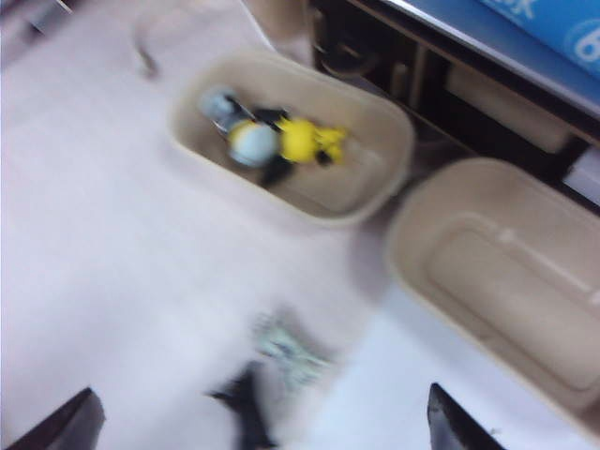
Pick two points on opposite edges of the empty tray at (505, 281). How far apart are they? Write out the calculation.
Physical size ≈ 10.5 cm
Opposite edges: (473, 339), (573, 206)
Size in the image = √((573 − 473)² + (339 − 206)²) = 166 px
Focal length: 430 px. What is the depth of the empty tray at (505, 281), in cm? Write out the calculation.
Distance = focal length × physical size ÷ size in the image = 430 × 10.5 ÷ 166 = 27.2 cm
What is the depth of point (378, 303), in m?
0.301
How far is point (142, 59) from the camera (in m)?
0.426
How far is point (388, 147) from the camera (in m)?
0.331
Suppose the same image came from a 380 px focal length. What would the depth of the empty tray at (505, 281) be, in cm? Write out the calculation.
Distance = focal length × physical size ÷ size in the image = 380 × 10.5 ÷ 166 = 24.0 cm
